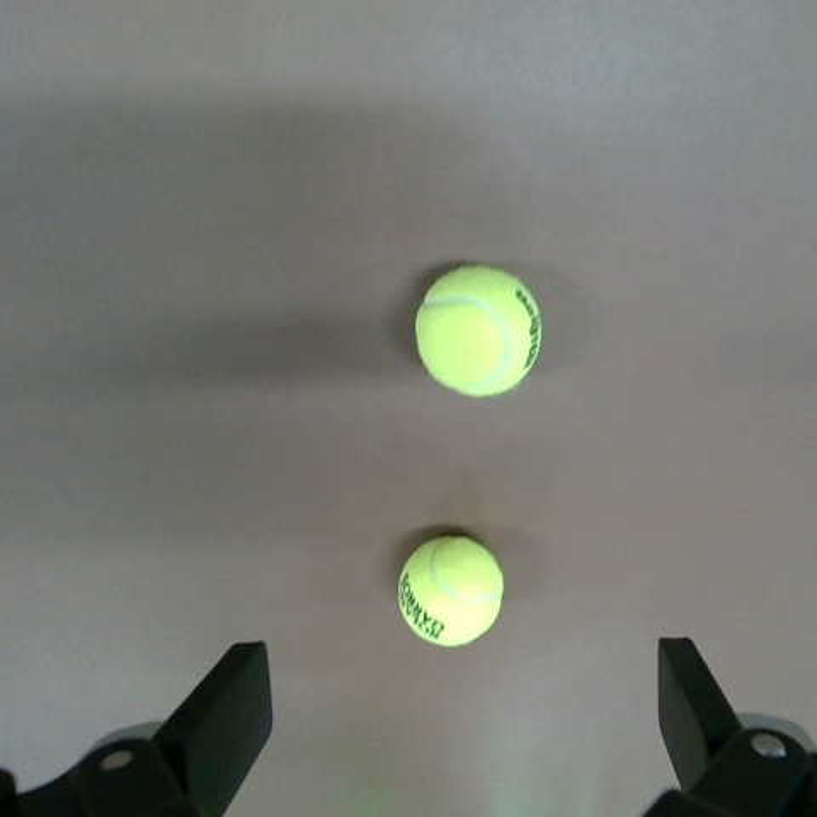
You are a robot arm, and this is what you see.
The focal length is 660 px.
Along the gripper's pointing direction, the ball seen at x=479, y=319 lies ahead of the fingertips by 6.8 in.
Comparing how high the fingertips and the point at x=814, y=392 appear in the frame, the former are lower.
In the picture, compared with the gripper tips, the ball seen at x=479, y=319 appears higher.
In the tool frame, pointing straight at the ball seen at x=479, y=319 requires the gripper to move up.
